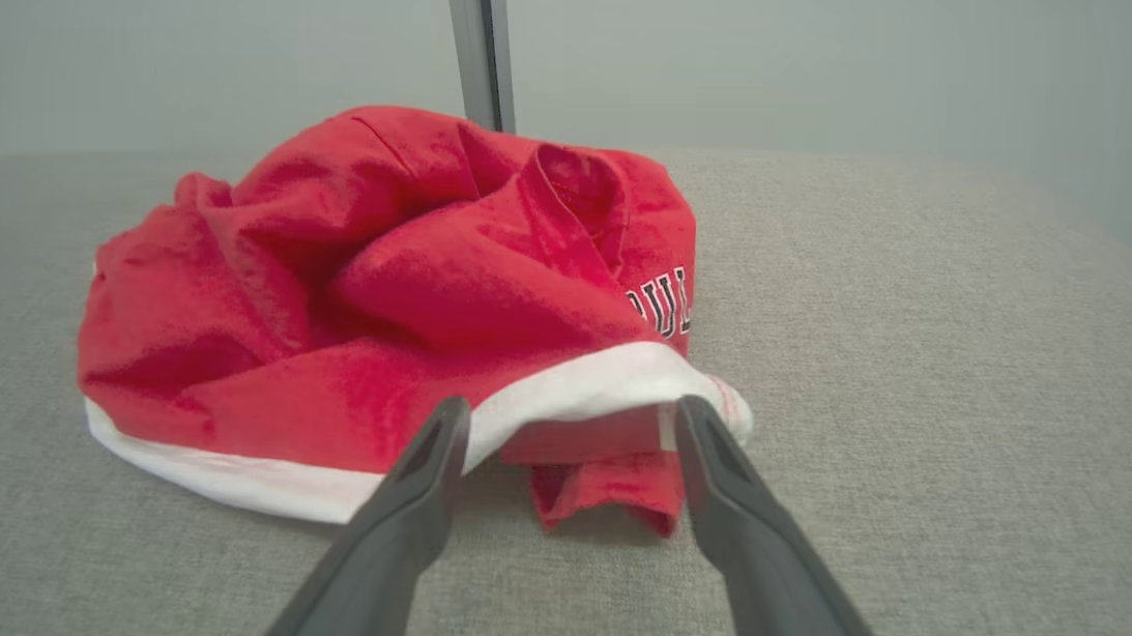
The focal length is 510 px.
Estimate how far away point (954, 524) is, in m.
0.158
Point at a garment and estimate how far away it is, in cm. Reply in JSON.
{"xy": [418, 283], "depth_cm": 15.0}
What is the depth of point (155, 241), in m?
0.167
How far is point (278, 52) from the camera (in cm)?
65.1
